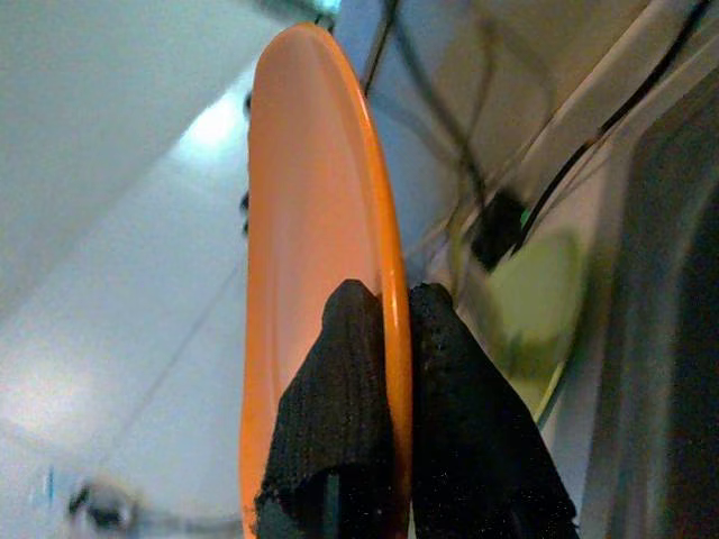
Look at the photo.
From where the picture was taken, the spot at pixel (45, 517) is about 25.3 inches away.
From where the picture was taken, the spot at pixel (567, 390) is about 9.6 inches away.
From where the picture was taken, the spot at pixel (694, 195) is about 8.9 inches away.
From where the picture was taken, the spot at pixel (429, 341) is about 2.8 inches away.
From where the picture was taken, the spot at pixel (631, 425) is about 7.5 inches away.
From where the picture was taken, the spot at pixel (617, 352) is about 8.7 inches away.
